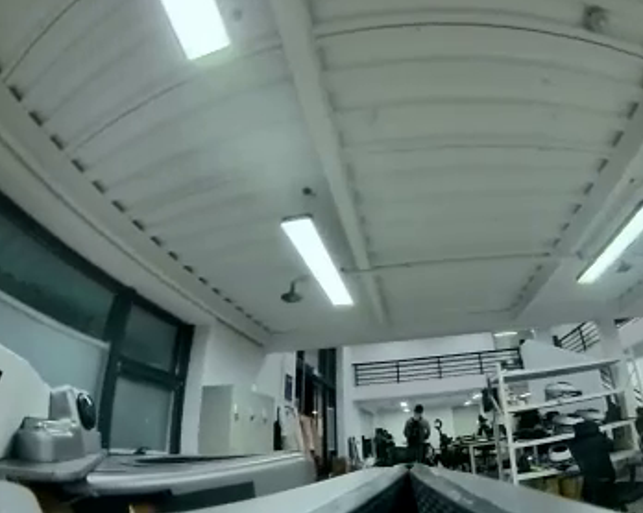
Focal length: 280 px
pixel (388, 107) depth estimate: 1.53 m
nearer to lens (pixel (246, 246) / pixel (538, 170)): Pixel (538, 170)
nearer the camera, pixel (420, 100) or pixel (353, 436): Pixel (420, 100)
pixel (483, 74) z-depth: 1.26 m
pixel (359, 190) distance from viewpoint: 2.05 m
pixel (388, 107)–pixel (353, 436) distance: 6.66 m
